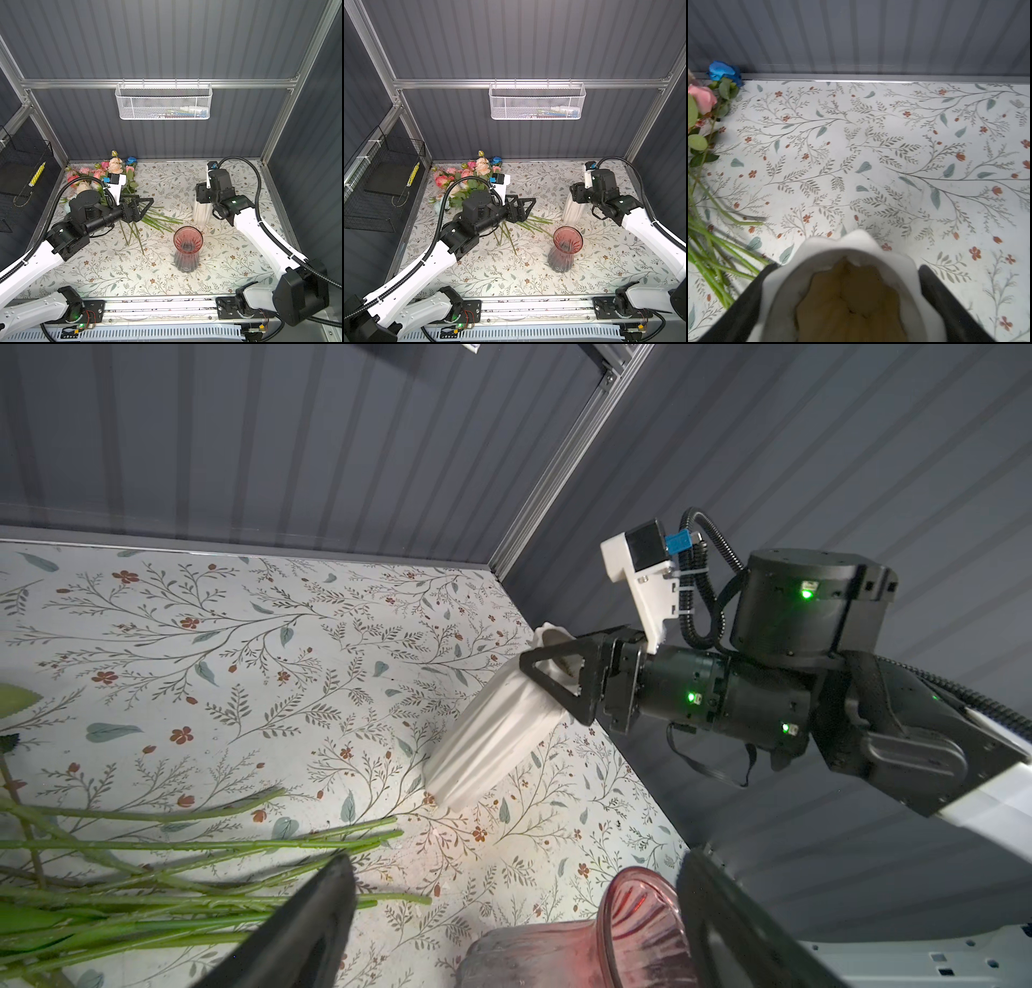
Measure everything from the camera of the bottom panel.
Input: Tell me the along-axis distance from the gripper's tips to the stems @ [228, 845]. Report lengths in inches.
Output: 5.9
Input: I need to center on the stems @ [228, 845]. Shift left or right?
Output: left
